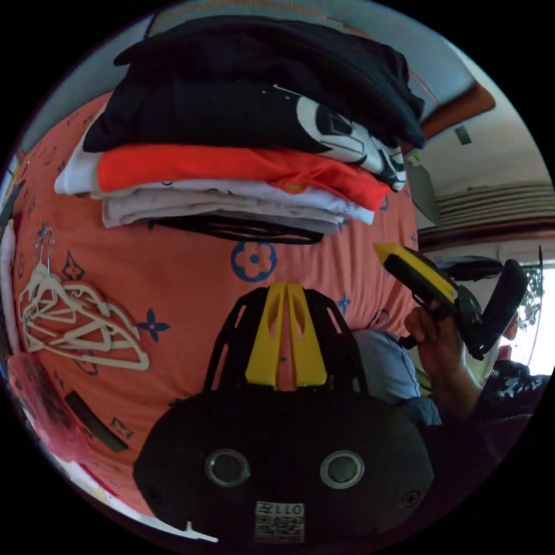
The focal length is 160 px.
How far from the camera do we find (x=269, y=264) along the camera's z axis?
10.71 inches

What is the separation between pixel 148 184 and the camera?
0.10 metres

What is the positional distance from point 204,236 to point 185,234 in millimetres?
31

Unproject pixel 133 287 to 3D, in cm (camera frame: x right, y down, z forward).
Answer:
(-22.3, 0.8, 18.9)

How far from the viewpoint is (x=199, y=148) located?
8.7 centimetres

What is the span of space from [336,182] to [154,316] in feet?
0.96

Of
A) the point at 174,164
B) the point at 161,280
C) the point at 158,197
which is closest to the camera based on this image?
the point at 174,164

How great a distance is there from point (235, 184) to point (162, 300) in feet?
0.65

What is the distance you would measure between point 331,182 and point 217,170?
0.329 feet

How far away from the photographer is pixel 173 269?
0.21m

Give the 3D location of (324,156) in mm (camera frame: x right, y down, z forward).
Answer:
(38, -104, 109)

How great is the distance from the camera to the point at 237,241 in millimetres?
251

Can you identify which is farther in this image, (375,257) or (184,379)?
(375,257)

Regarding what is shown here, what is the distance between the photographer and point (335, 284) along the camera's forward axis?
0.32m

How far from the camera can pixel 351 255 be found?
0.33 meters

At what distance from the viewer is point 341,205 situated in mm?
168

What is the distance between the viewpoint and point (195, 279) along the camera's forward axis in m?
0.23

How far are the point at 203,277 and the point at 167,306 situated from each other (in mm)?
73

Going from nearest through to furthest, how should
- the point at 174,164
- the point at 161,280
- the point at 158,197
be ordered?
the point at 174,164 < the point at 158,197 < the point at 161,280

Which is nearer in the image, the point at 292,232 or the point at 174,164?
the point at 174,164

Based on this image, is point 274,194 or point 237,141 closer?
point 237,141

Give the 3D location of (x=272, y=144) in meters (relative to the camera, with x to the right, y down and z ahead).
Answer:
(-0.005, -0.102, 0.095)

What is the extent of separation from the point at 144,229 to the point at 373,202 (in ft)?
1.05
